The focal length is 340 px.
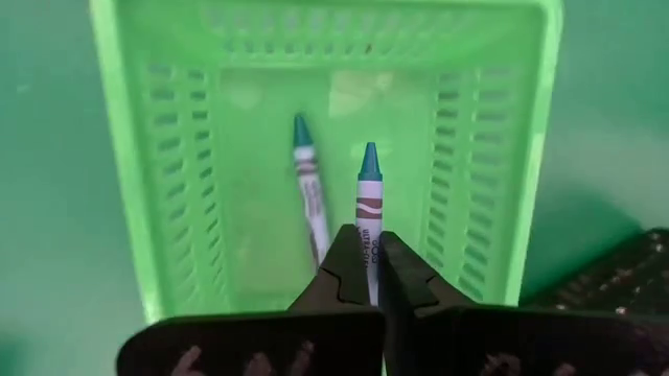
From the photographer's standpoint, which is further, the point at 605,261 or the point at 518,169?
the point at 605,261

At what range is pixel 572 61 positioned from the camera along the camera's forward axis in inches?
5.78

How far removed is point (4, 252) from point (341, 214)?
140 millimetres

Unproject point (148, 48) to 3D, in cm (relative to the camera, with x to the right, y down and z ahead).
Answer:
(-4.7, -3.5, 8.5)

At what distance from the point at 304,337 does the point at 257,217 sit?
113 millimetres

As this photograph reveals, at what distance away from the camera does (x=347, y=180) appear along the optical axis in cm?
14.6

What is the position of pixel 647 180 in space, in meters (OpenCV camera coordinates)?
(0.150, -0.005, 0.162)

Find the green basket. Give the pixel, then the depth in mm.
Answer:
(502, 124), 103 mm

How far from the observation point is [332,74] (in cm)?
13.5

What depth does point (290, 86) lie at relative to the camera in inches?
5.30

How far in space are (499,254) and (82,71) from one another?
0.535ft

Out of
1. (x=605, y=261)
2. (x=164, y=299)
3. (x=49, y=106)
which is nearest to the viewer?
(x=164, y=299)

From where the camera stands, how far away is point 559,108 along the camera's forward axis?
0.490 ft

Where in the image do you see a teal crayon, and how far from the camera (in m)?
[368,213], 0.107 m

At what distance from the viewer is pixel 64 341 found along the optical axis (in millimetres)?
151

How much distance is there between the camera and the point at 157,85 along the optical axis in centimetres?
9.0

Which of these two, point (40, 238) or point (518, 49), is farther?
point (40, 238)

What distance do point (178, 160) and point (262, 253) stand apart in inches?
2.43

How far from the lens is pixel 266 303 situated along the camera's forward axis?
0.154 meters
